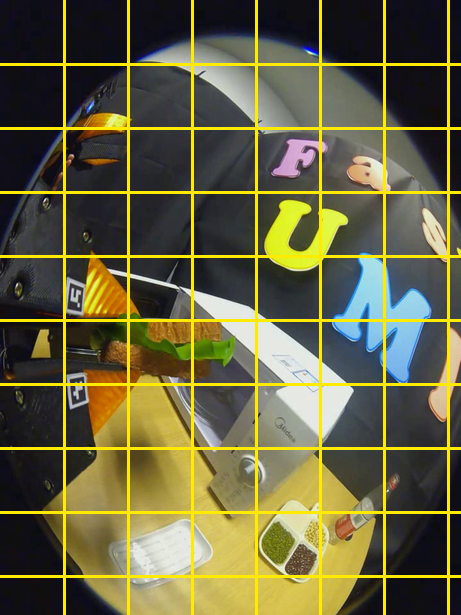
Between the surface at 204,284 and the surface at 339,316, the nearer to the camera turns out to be the surface at 339,316.
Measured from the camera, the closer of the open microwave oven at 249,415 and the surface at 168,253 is the open microwave oven at 249,415.
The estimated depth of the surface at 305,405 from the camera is twenty-one centimetres.
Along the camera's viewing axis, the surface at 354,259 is fifty-one centimetres out.
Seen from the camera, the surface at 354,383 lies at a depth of forty-four centimetres.
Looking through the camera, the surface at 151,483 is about twenty-two centimetres away.
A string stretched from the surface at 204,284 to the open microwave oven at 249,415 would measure sixty-nine centimetres.
